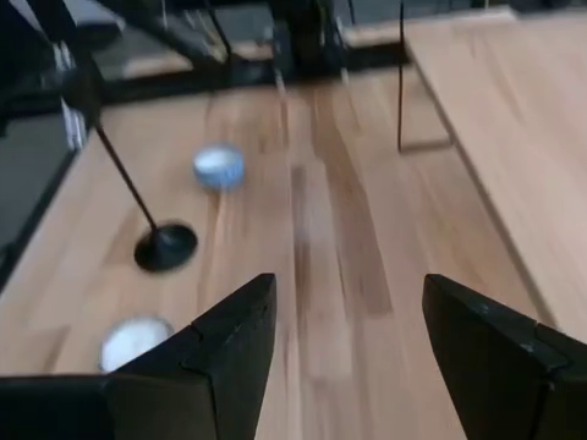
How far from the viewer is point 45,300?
1.404 feet

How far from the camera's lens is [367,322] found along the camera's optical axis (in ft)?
1.163

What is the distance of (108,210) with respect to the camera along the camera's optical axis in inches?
20.14

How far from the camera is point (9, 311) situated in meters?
0.425

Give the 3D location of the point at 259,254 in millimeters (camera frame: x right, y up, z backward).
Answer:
(-35, -37, -427)

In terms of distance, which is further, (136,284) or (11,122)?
(11,122)

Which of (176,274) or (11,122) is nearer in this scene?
(176,274)

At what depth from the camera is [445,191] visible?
1.474 ft

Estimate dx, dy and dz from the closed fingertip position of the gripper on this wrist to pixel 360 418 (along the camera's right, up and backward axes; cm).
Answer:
(3.4, -13.5, -19.3)

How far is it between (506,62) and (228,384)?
381 millimetres

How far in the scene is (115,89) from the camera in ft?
2.314

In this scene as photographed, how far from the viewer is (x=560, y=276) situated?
193mm

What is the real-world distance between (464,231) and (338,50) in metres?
0.411

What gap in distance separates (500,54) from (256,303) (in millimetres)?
376

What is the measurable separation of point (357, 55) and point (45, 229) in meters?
0.539

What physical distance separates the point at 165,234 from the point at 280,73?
35.0cm

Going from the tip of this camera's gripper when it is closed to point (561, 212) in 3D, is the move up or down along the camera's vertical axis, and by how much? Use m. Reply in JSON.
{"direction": "up", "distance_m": 0.023}

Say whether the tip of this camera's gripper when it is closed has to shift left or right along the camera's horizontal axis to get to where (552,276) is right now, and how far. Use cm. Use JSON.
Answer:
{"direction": "right", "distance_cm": 11.5}

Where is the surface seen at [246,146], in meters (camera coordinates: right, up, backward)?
(-0.065, 0.104, -0.564)

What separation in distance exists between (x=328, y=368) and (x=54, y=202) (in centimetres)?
42.7

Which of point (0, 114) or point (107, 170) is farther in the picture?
point (0, 114)

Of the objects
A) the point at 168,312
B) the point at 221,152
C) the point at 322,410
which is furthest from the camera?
the point at 221,152

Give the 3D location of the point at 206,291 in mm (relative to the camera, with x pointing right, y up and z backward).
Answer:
(-87, -72, -405)

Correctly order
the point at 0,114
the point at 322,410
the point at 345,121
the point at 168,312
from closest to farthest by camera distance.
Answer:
the point at 322,410 → the point at 168,312 → the point at 345,121 → the point at 0,114

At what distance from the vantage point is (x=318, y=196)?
0.474m

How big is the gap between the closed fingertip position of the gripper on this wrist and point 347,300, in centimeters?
27.3

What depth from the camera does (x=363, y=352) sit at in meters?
0.336
